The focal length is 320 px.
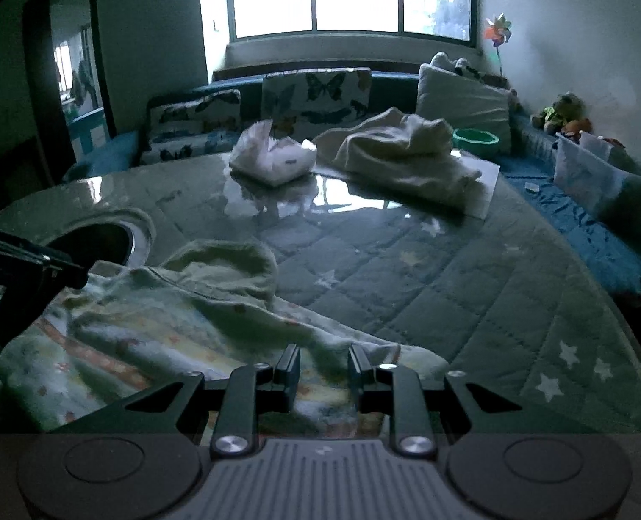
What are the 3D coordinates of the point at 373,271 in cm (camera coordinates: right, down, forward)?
(4.4, 0.9, 25.6)

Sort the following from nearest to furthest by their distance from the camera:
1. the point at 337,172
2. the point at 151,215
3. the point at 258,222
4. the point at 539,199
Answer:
the point at 258,222 → the point at 151,215 → the point at 337,172 → the point at 539,199

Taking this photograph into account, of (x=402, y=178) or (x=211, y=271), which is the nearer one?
(x=211, y=271)

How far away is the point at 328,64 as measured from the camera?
1.856 metres

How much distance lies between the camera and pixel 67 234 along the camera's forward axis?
1.173ft

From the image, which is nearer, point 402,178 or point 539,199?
point 402,178

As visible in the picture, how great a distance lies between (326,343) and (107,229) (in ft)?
1.160

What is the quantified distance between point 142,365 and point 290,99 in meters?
1.705

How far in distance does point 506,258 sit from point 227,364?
0.257 meters

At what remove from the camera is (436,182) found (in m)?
0.343

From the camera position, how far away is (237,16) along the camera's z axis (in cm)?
196.7

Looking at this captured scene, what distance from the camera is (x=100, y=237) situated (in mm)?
342

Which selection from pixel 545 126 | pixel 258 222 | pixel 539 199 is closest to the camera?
pixel 258 222

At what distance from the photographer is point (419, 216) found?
1.067 feet

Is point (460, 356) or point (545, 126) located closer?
point (460, 356)

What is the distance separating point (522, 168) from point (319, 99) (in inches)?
43.83

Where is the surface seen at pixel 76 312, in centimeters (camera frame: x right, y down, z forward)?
(-20.2, 4.0, 19.9)

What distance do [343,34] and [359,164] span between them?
231.5 cm

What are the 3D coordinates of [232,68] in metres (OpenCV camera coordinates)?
(-0.600, -1.318, 1.803)

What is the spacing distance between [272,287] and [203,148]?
5.099 ft

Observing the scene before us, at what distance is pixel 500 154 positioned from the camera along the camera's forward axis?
1417mm

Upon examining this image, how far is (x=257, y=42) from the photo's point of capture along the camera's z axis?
1988 mm

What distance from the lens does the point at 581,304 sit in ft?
0.677
